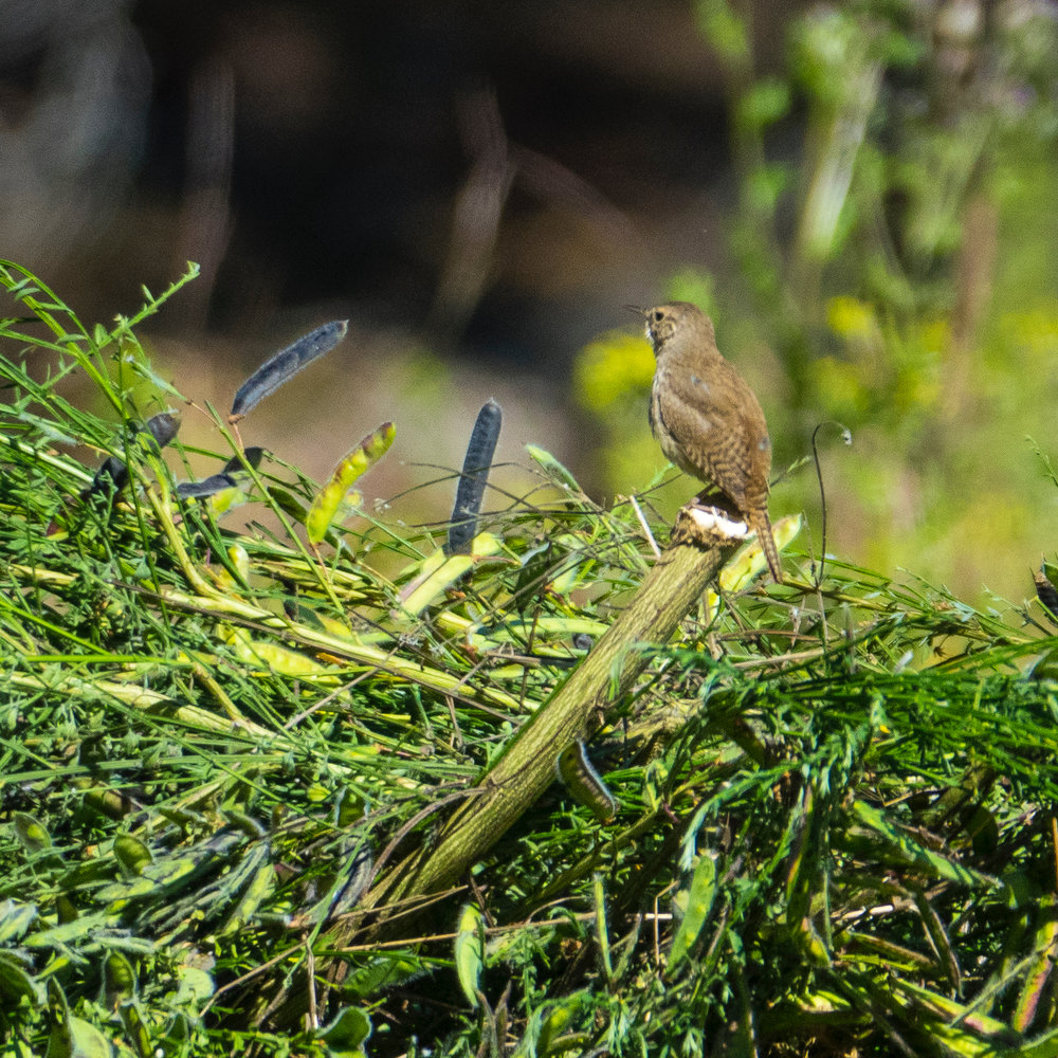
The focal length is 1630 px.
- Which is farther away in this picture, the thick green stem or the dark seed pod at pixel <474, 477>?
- The dark seed pod sits farther back.
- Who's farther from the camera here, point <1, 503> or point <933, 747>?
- Point <1, 503> is the more distant one.
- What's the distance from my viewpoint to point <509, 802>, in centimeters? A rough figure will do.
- I'd say 46 centimeters.
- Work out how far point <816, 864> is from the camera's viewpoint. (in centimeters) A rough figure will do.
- Around 43 centimeters.
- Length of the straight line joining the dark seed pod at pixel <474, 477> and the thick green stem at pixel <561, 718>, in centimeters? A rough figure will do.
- About 11 centimeters apart.
